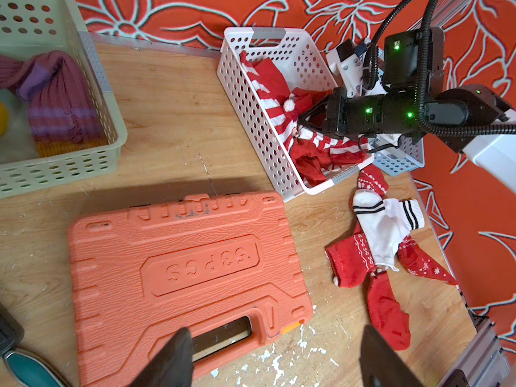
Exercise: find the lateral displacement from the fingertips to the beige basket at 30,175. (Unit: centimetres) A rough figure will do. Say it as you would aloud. twenty-five centimetres to the left
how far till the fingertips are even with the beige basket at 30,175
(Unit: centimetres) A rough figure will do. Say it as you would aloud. eighteen centimetres
